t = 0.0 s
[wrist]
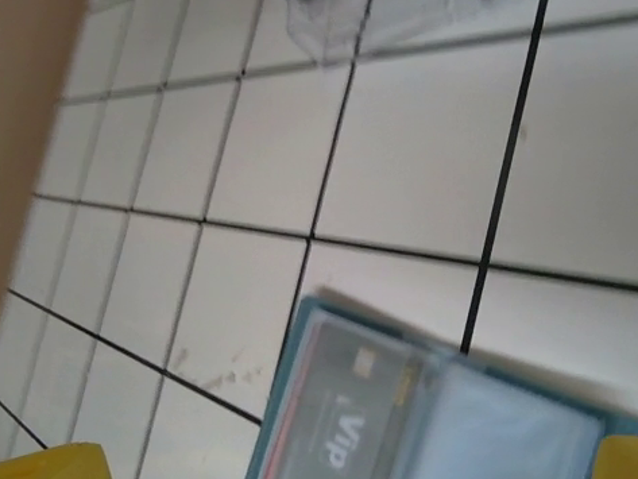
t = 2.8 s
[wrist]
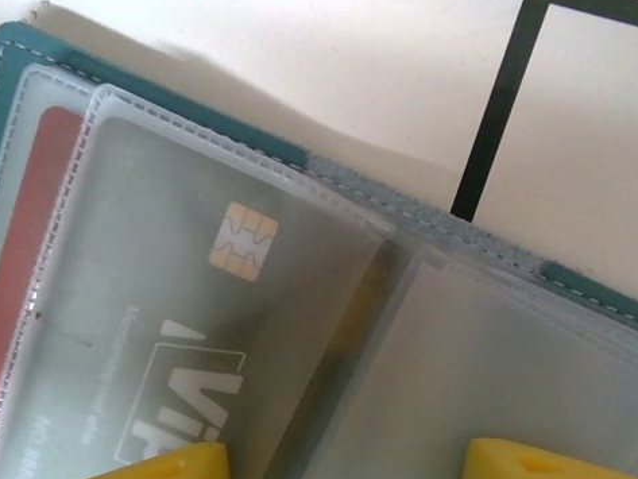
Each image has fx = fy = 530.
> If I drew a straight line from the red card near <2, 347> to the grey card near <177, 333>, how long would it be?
About 34 millimetres
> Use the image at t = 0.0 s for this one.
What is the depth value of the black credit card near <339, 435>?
About 224 millimetres
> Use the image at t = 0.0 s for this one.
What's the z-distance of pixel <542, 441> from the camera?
About 170 millimetres
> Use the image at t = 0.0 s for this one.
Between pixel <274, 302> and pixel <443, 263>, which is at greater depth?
Pixel <274, 302>
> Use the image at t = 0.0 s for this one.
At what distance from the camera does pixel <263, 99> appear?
About 338 millimetres
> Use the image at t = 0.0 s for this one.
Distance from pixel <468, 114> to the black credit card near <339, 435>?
About 151 millimetres
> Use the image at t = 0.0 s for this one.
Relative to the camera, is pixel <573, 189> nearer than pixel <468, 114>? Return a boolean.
True
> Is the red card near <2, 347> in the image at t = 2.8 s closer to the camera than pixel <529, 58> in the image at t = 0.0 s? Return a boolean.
True
